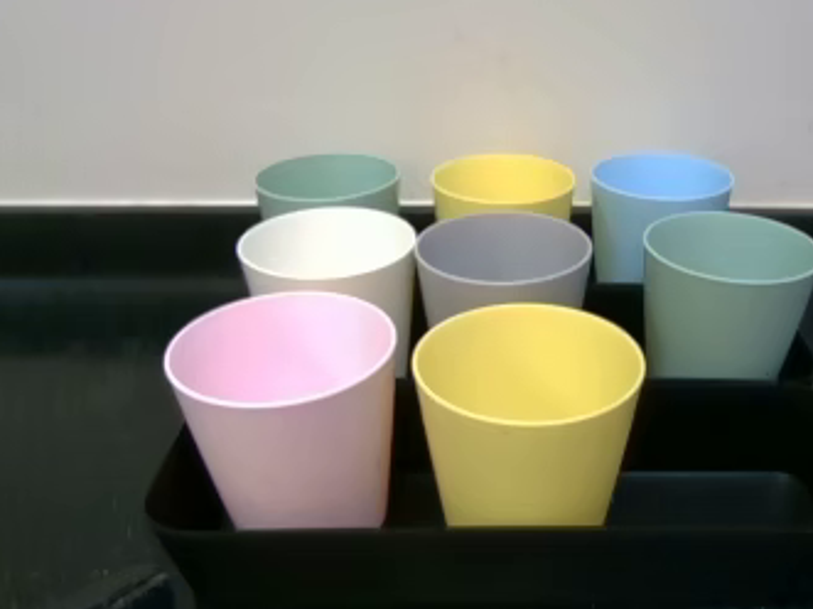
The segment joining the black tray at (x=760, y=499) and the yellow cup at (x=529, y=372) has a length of 12.0 cm.
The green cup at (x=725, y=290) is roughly 6.7 cm across.
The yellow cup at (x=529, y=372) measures 6.6 cm across.
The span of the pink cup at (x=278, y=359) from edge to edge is 6.5 cm.
